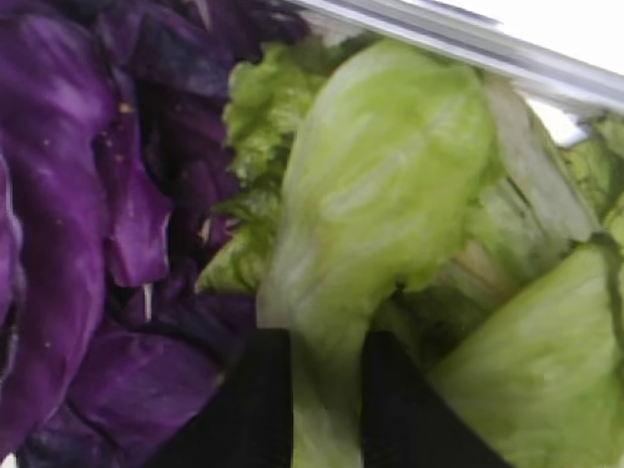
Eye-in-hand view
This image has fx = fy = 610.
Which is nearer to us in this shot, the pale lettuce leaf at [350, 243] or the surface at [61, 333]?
the pale lettuce leaf at [350, 243]
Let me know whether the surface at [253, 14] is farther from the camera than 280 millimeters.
no
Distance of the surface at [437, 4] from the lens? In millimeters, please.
130 millimeters
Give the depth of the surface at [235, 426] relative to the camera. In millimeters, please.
84 millimeters
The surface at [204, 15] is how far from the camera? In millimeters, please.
124 millimeters
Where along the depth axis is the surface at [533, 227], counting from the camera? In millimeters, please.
123 millimeters
